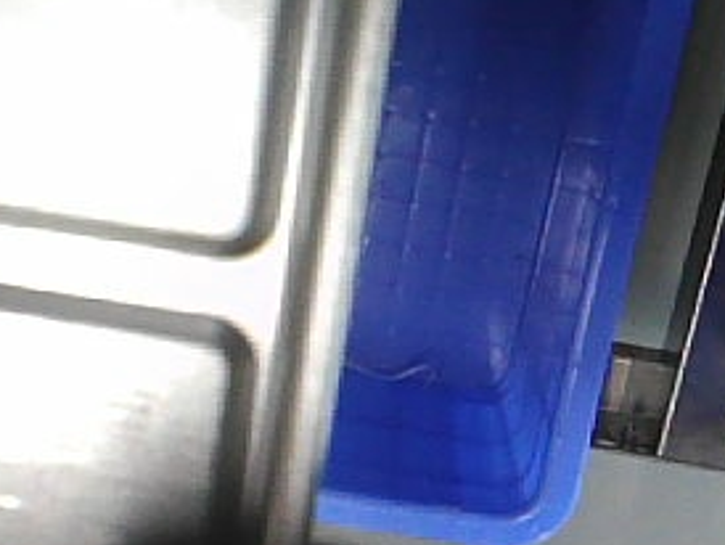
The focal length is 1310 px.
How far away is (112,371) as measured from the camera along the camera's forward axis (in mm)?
110

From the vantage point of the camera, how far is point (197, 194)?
10.5 cm

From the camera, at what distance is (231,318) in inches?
4.22

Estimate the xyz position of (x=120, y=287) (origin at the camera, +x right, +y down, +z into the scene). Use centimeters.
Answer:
(-2.0, 0.1, 10.7)

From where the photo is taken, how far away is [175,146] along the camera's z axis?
0.104 metres

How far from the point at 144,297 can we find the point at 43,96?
0.059 feet

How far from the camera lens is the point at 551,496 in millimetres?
509

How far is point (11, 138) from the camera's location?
0.343 ft

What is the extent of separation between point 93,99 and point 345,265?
0.95 inches

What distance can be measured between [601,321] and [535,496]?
0.075 meters

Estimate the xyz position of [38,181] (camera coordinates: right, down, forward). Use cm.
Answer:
(-2.6, -0.7, 10.5)

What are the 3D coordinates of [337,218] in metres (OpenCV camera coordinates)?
(-0.002, -0.004, 0.105)

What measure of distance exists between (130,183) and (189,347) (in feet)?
0.048

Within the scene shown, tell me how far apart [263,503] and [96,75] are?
0.127ft

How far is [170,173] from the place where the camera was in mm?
104

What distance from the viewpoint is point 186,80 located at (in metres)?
0.103

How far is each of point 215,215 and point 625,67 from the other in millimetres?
384

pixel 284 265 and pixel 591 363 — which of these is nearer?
pixel 284 265

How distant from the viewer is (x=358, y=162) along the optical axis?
0.104 m
